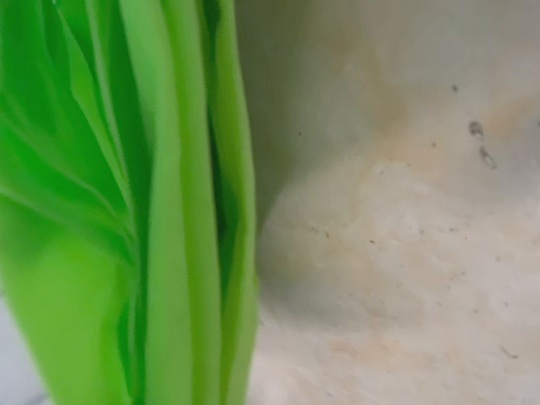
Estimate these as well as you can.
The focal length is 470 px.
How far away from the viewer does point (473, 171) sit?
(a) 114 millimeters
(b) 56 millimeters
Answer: (a) 114 millimeters
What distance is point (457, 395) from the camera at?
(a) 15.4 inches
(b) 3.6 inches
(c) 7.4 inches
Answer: (c) 7.4 inches
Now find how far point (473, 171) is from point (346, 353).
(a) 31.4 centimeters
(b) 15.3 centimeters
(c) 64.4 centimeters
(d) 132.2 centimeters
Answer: (b) 15.3 centimeters
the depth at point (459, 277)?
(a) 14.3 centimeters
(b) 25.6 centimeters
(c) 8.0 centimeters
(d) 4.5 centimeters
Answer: (a) 14.3 centimeters
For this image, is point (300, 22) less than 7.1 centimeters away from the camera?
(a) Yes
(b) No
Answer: (b) No
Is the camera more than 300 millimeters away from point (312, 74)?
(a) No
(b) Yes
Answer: (a) No
